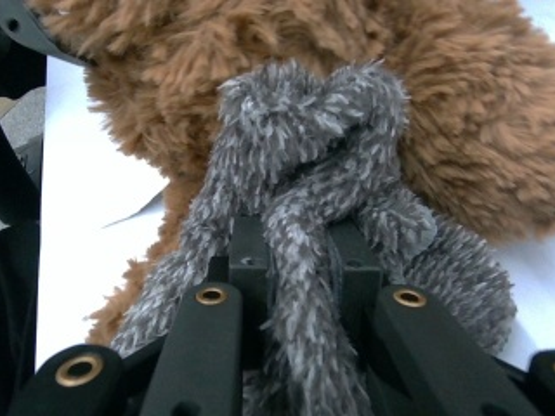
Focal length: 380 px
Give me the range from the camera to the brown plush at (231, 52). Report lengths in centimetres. 10.1 centimetres.
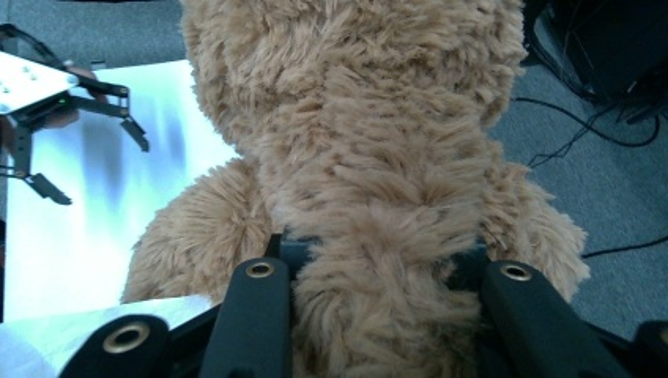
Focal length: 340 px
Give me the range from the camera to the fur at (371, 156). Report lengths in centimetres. 8.6 centimetres.
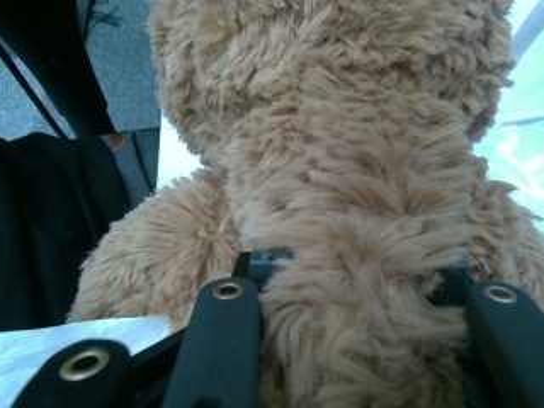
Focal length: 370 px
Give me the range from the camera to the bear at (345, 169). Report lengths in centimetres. 8.4 centimetres.
